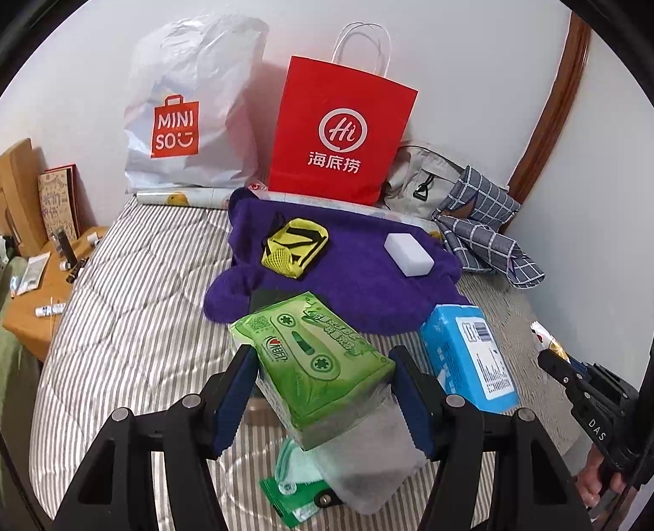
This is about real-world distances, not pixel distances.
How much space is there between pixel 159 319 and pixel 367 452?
0.880 feet

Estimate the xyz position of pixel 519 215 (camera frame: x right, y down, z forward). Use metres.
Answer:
(0.621, -0.173, 0.661)

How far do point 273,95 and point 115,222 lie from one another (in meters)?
0.378

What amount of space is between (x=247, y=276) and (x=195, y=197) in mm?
202

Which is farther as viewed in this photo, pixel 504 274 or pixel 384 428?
pixel 504 274

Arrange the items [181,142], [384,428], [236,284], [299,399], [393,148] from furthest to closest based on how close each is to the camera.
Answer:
1. [393,148]
2. [181,142]
3. [236,284]
4. [384,428]
5. [299,399]

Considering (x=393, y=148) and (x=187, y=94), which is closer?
(x=187, y=94)

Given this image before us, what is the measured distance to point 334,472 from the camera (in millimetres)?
173

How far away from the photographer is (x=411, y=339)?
32.9 centimetres

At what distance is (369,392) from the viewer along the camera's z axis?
0.096 meters

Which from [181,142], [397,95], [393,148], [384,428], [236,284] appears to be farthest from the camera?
[393,148]

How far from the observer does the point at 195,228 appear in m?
0.372

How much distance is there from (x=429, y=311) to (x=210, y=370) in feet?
0.908

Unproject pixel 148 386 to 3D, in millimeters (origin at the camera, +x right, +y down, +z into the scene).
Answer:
(-181, 119, 195)

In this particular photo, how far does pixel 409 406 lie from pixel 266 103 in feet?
1.739

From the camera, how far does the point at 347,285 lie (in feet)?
1.190

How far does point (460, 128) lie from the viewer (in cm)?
53.5

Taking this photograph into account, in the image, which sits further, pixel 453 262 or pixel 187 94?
pixel 453 262

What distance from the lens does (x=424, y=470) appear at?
0.660ft

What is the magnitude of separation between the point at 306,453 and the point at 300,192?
43.6 centimetres

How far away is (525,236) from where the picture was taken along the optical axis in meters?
0.637

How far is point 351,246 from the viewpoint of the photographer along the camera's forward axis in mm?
429

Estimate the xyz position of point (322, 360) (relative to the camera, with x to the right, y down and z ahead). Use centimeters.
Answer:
(-0.2, 4.0, 10.4)
